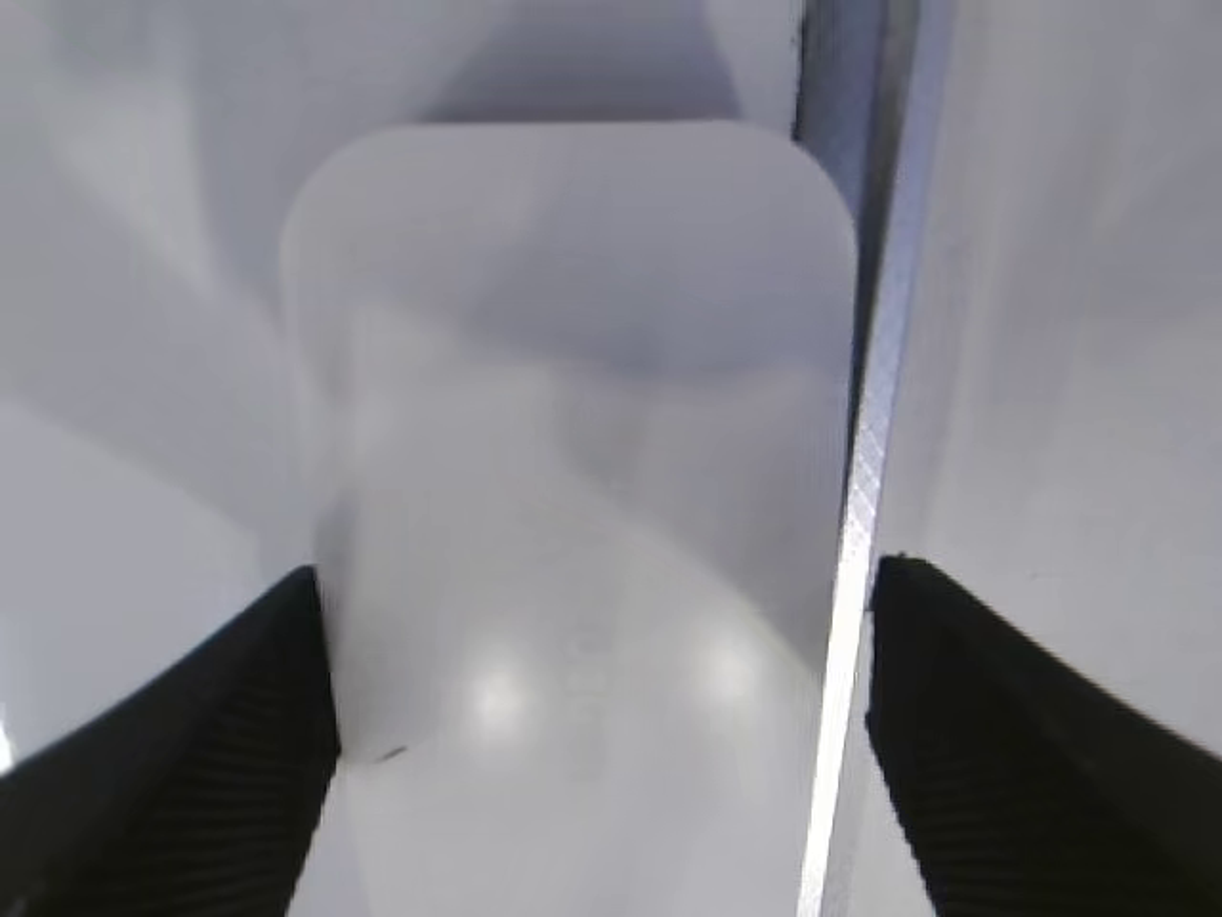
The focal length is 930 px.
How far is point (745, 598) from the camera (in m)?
0.114
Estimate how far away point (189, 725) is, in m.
0.080
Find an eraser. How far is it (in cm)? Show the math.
Pixel: (575, 497)
Edges: (321, 519), (837, 519)
Size in the image = 837 - 321 = 516 px
Real size ≈ 6.0 cm
Depth = focal length × real size / size in the image = 930 × 6.0 / 516 = 10.8 cm
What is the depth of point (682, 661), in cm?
11.7
